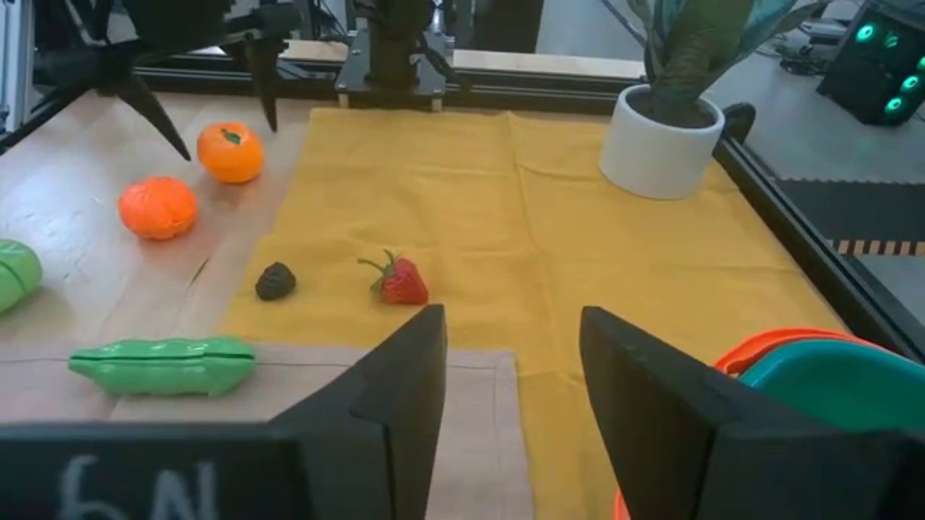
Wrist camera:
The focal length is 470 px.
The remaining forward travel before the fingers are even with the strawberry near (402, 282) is 20 cm.
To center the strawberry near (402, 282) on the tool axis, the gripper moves 5 cm to the left and 7 cm down.
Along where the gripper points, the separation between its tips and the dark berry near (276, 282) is 20 cm.
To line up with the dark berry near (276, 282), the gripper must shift left.
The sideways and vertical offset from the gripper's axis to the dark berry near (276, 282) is 14 cm to the left and 7 cm down.
